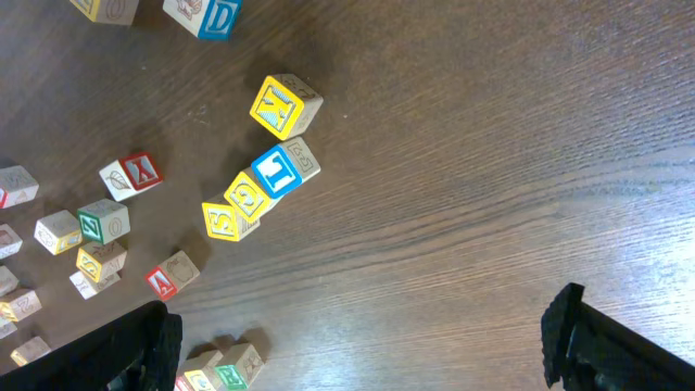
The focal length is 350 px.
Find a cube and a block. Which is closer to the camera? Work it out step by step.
Cube: at (17, 184), depth: about 37.9 cm
Block: at (131, 175), depth: about 29.8 cm
Compare the depths: 29.8 < 37.9
Closer to the camera: block
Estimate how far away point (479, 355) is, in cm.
27.1
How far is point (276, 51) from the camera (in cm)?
24.2
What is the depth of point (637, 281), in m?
0.21
